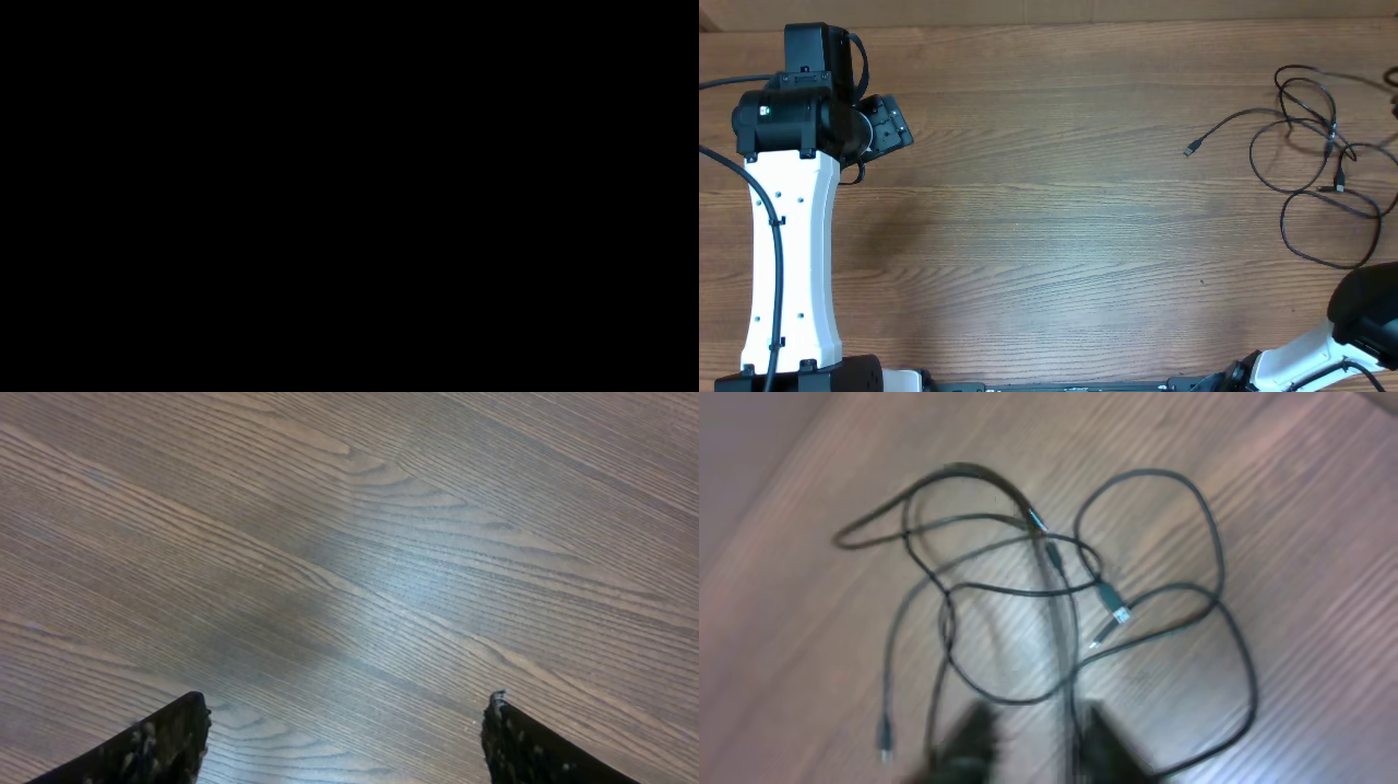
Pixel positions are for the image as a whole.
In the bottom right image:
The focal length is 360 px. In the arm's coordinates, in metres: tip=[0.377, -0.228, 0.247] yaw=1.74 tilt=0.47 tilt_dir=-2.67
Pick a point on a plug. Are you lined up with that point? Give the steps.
Plug: at (1114, 609)
Where the gripper would land: (1085, 627)
Gap right in the picture ≈ 0.028 m
Gap up in the picture ≈ 0.017 m
Picture right, in the arm's axes = (cos(yaw), sin(yaw)) = (cos(1.74), sin(1.74)) = (-0.168, 0.986)
Picture up, in the arm's axes = (-sin(yaw), cos(yaw)) = (-0.986, -0.168)
Move = gap right × picture right + gap up × picture up = 0.028 × (-0.168, 0.986) + 0.017 × (-0.986, -0.168) = (-0.021, 0.025) m
Target = tip + move = (0.377, -0.228) + (-0.021, 0.025) = (0.356, -0.203) m
Length of the move = √((-0.021)² + 0.025²) = 0.033 m
Lined up (within 0.02 m)? 0.033 ≥ 0.02, so no
